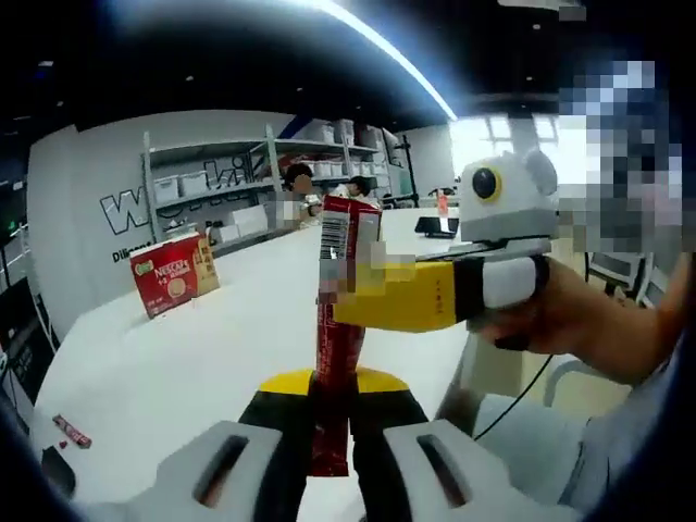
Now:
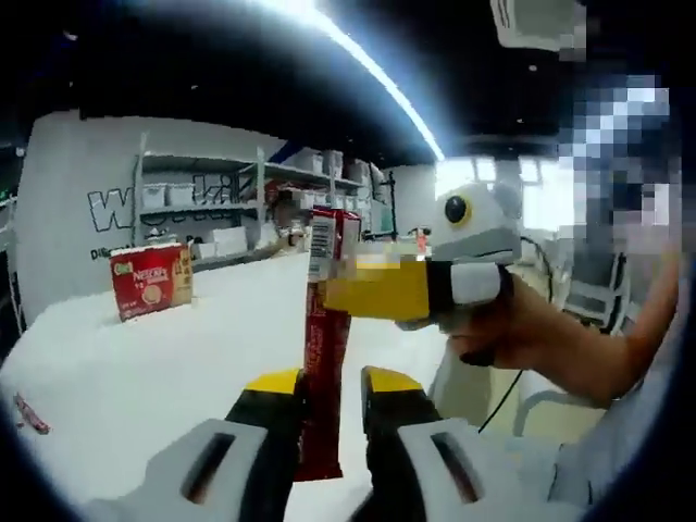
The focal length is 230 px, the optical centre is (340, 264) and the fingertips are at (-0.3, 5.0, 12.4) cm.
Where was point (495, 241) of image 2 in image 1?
[530, 224]
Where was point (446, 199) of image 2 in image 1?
[473, 171]
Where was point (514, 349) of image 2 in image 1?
[551, 332]
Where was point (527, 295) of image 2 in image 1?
[563, 275]
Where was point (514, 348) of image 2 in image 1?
[551, 331]
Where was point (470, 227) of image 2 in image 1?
[501, 203]
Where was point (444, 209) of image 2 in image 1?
[471, 181]
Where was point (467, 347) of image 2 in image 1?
[499, 334]
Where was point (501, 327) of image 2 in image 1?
[536, 311]
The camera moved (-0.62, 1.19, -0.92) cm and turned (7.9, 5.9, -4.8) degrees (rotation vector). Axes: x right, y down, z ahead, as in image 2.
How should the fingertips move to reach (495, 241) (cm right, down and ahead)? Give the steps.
In image 1: (530, 224)
Lens distortion: too large to triangulate
Depth ≈ 14.0 cm
Right of the camera ≈ 11.3 cm
Down from the camera ≈ -1.6 cm
Offset = (right, down, depth) - fingertips = (11.3, -1.6, 14.0) - (-0.3, 5.0, 12.4) = (11.6, -6.6, 1.6) cm
Would the fingertips close on that exact spot? no
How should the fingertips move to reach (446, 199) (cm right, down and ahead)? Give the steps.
In image 1: (473, 171)
Lens distortion: too large to triangulate
Depth ≈ 17.8 cm
Right of the camera ≈ 9.1 cm
Down from the camera ≈ -5.6 cm
Offset = (right, down, depth) - fingertips = (9.1, -5.6, 17.8) - (-0.3, 5.0, 12.4) = (9.4, -10.6, 5.4) cm
Would the fingertips close on that exact spot? no
